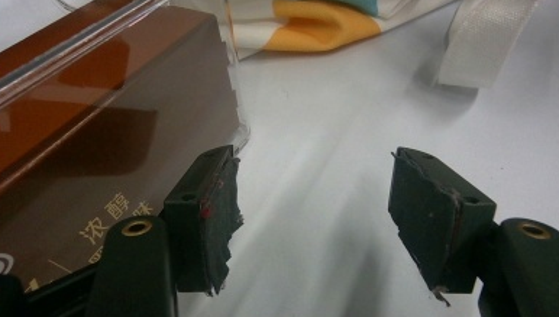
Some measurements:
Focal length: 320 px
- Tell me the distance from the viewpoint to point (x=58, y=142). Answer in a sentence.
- The range from the camera to point (x=58, y=142) is 7.3cm.
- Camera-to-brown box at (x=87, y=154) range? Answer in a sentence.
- Seen from the camera, the brown box at (x=87, y=154) lies at a depth of 8.0cm.
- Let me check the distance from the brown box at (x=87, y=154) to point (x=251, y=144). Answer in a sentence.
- The distance separating the brown box at (x=87, y=154) and point (x=251, y=144) is roughly 7.7cm.
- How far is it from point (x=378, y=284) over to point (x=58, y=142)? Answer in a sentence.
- Point (x=58, y=142) lies at a distance from point (x=378, y=284) of about 10.3cm.
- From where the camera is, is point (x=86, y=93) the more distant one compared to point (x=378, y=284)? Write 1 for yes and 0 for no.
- 0
